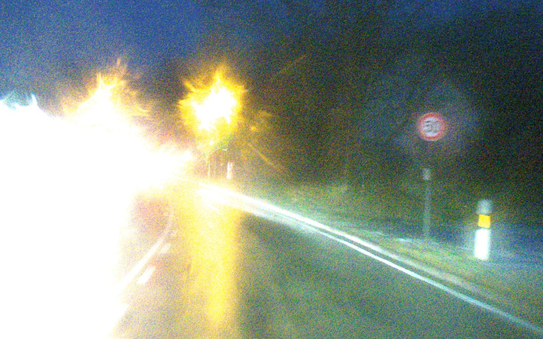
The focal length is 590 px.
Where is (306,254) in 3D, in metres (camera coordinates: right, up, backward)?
(0.66, -1.55, -11.26)

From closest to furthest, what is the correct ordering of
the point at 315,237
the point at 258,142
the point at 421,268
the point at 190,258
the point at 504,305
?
1. the point at 504,305
2. the point at 421,268
3. the point at 190,258
4. the point at 315,237
5. the point at 258,142

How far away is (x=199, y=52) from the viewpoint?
27536mm

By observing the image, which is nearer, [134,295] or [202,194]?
[134,295]

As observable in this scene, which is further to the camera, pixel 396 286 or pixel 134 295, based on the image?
pixel 396 286

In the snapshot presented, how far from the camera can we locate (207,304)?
22.9ft

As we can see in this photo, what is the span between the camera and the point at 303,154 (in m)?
29.2

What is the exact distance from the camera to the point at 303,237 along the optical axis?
14.0 m

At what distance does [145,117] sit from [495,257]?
49.4 meters

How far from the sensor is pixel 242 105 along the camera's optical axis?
4177 centimetres

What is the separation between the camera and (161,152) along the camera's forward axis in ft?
231

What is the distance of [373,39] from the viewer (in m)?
24.3

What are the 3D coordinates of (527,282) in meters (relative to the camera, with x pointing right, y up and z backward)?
(3.53, -1.49, -8.20)

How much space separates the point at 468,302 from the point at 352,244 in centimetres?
523

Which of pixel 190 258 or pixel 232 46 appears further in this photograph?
pixel 232 46

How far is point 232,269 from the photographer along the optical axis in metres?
9.26

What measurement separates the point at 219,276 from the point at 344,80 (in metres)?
19.8

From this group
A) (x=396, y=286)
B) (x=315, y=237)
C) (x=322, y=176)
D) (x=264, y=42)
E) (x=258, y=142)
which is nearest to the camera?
(x=396, y=286)

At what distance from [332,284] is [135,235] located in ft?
23.2

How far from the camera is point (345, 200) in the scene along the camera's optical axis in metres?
25.8

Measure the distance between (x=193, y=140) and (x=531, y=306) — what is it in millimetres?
65537

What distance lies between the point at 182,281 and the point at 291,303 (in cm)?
196

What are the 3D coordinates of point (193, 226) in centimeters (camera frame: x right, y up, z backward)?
(-219, -152, -1657)
